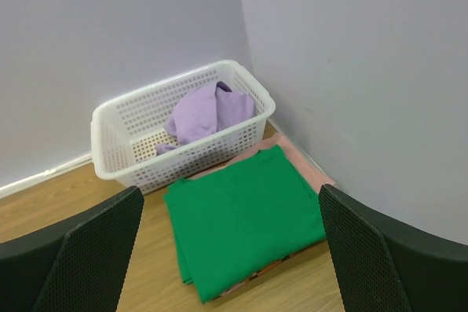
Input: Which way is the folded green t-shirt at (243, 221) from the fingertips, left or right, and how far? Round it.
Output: right 1 cm
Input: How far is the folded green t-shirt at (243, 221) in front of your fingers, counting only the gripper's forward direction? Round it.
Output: approx. 15 cm
